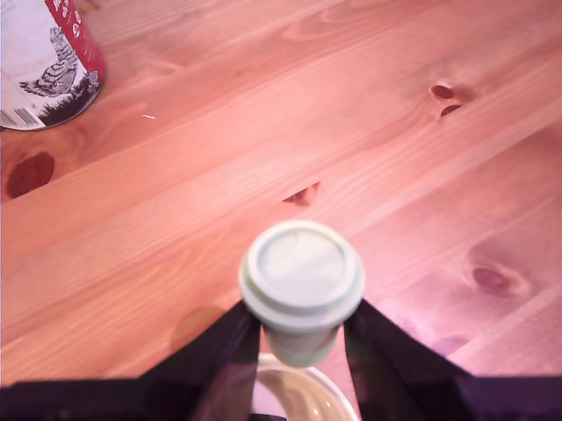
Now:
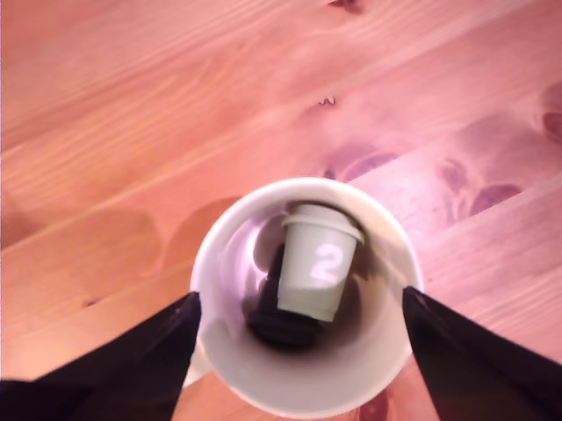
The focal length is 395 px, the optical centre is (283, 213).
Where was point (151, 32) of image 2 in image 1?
[141, 233]
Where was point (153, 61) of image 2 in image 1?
[142, 256]
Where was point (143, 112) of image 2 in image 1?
[131, 298]
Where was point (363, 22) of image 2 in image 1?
[310, 211]
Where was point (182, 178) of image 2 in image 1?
[162, 355]
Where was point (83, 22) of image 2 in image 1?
[87, 230]
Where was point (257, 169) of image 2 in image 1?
hidden
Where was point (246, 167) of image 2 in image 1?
hidden
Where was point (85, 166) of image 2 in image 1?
[76, 351]
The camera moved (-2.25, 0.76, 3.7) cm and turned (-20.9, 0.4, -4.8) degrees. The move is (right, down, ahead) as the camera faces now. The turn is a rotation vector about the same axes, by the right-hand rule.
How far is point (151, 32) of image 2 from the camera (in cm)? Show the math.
Match in image 1: (141, 233)
Lens distortion: small
Corrected for the turn = (141, 233) rotated by (20.9, -0.4, 4.8) degrees = (135, 71)
Shift in y = 71 − 32 = 39 px
Pixels from centre = 71 − 213 = -142 px
Depth = (focal length × move down − pixels from centre × move ahead) / shift = (395 × 0.76 − (-142) × 3.7) / 39 = (300.2 − (-525.4)) / 39 = 825.6 / 39 = 21.2 cm
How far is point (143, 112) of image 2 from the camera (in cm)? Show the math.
Match in image 1: (131, 298)
Lens distortion: small
Corrected for the turn = (131, 298) rotated by (20.9, -0.4, 4.8) degrees = (128, 139)
Shift in y = 139 − 112 = 27 px
Pixels from centre = 139 − 213 = -74 px
Depth = (focal length × move down − pixels from centre × move ahead) / shift = (395 × 0.76 − (-74) × 3.7) / 27 = (300.2 − (-273.8)) / 27 = 574 / 27 = 21.3 cm
